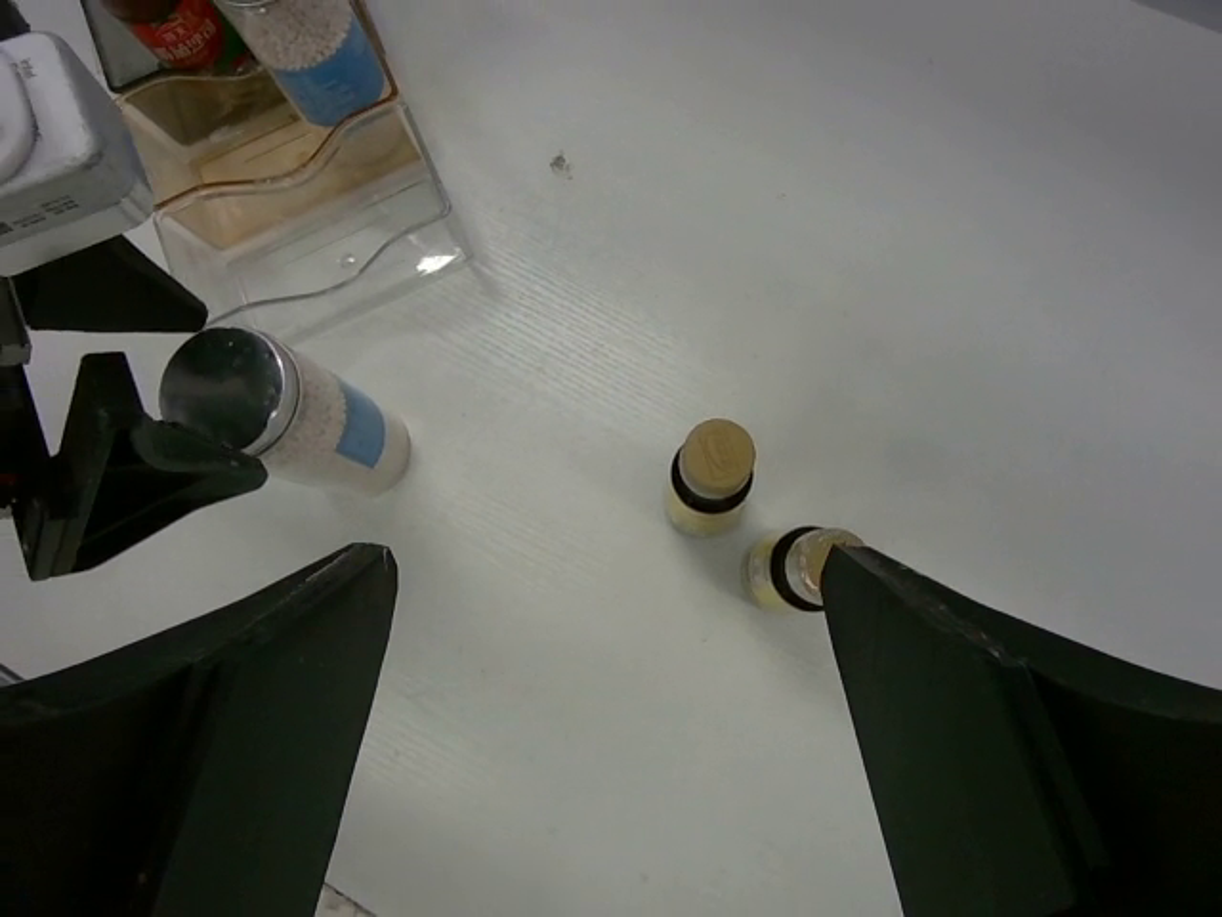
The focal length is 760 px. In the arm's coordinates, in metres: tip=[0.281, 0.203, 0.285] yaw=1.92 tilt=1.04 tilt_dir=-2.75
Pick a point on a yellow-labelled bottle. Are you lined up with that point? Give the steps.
Yellow-labelled bottle: at (783, 568)
Where the gripper would land if lowered straight down: (650, 585)
Gap right in the image ≈ 0.059 m
Gap up in the image ≈ 0.004 m
Image right, in the arm's axes = (cos(yaw), sin(yaw)) = (cos(1.92), sin(1.92)) = (-0.342, 0.940)
Image up, in the arm's axes = (-sin(yaw), cos(yaw)) = (-0.940, -0.342)
Move = gap right × image right + gap up × image up = 0.059 × (-0.342, 0.940) + 0.004 × (-0.940, -0.342) = (-0.024, 0.054) m
New position = tip + move = (0.281, 0.203) + (-0.024, 0.054) = (0.257, 0.257) m
Length of the move = √((-0.024)² + 0.054²) = 0.059 m
Lined up (within 0.02 m)? 0.059 ≥ 0.02, so no
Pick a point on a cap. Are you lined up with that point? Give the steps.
Cap: at (718, 449)
Where the gripper would land if lowered straight down: (650, 585)
Gap right in the image ≈ 0.031 m
Gap up in the image ≈ 0.048 m
Image right, in the arm's axes = (cos(yaw), sin(yaw)) = (cos(1.92), sin(1.92)) = (-0.342, 0.940)
Image up, in the arm's axes = (-sin(yaw), cos(yaw)) = (-0.940, -0.342)
Move = gap right × image right + gap up × image up = 0.031 × (-0.342, 0.940) + 0.048 × (-0.940, -0.342) = (-0.056, 0.013) m
New position = tip + move = (0.281, 0.203) + (-0.056, 0.013) = (0.225, 0.216) m
Length of the move = √((-0.056)² + 0.013²) = 0.057 m
Lined up (within 0.02 m)? 0.057 ≥ 0.02, so no
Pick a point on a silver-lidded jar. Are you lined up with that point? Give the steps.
Silver-lidded jar: at (260, 400)
Where the gripper would land if lowered straight down: (650, 585)
Gap right in the image ≈ -0.154 m
Gap up in the image ≈ 0.074 m
Image right, in the arm's axes = (cos(yaw), sin(yaw)) = (cos(1.92), sin(1.92)) = (-0.342, 0.940)
Image up, in the arm's axes = (-sin(yaw), cos(yaw)) = (-0.940, -0.342)
Move = gap right × image right + gap up × image up = -0.154 × (-0.342, 0.940) + 0.074 × (-0.940, -0.342) = (-0.017, -0.170) m
New position = tip + move = (0.281, 0.203) + (-0.017, -0.170) = (0.264, 0.033) m
Length of the move = √((-0.017)² + (-0.170)²) = 0.171 m
Lined up (within 0.02 m)? 0.171 ≥ 0.02, so no
